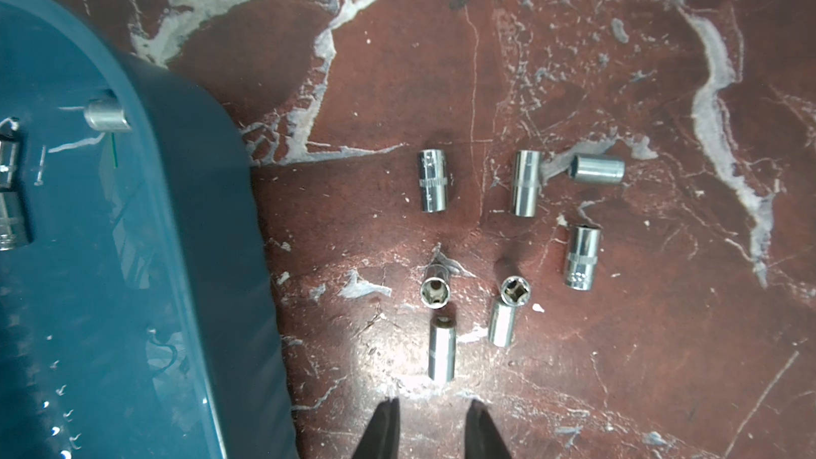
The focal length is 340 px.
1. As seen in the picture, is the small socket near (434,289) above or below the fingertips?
above
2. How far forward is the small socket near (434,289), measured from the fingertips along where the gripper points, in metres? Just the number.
0.060
